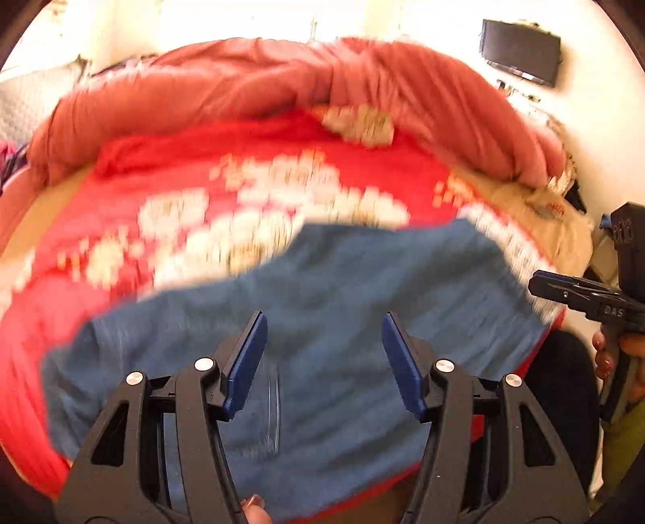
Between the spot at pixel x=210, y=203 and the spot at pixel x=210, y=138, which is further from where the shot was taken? spot at pixel x=210, y=138
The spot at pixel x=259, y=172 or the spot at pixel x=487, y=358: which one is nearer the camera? spot at pixel x=487, y=358
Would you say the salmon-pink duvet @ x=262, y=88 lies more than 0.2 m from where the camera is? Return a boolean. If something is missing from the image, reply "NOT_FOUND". true
